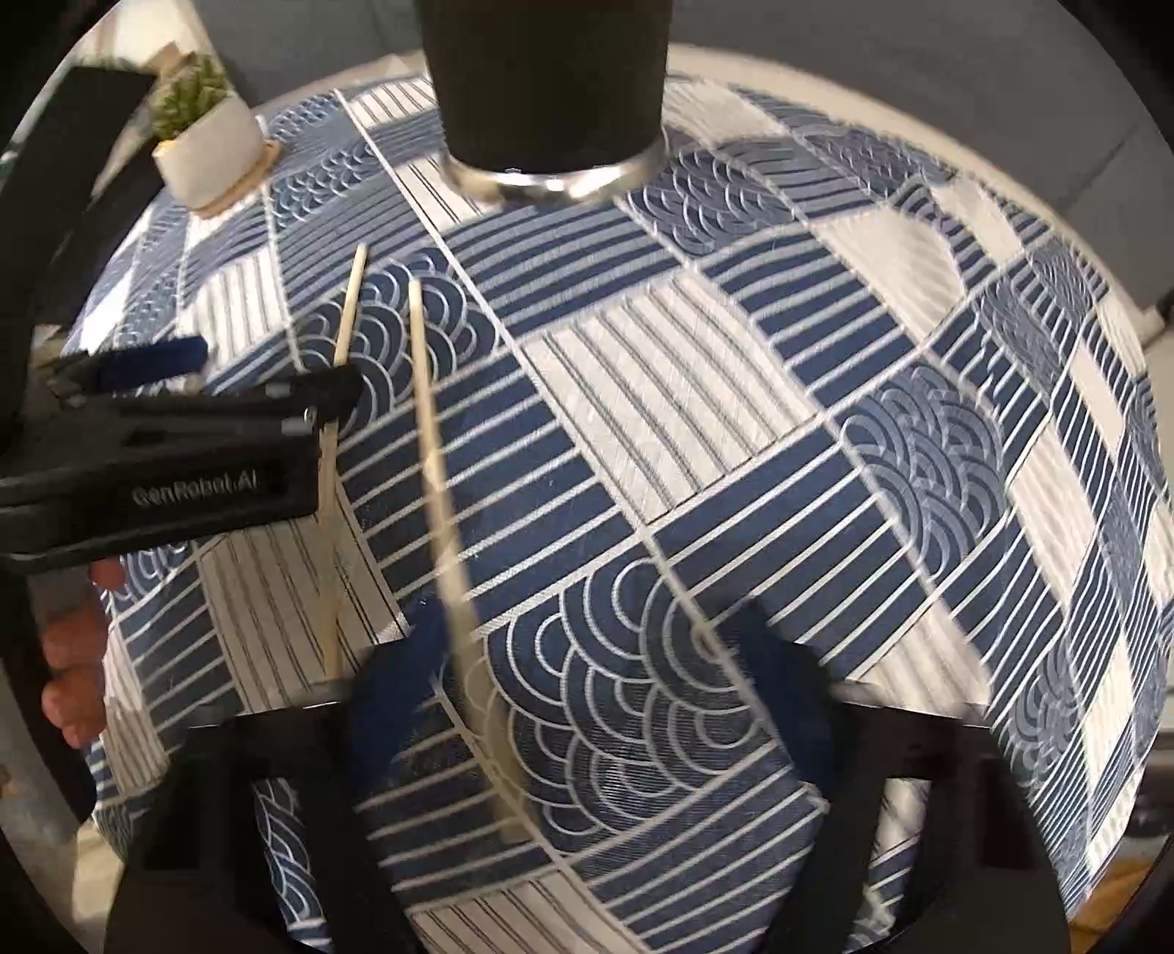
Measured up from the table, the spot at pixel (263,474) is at 5.3 cm.
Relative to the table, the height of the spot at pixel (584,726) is 0.0 cm.
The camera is 12.6 cm above the table.
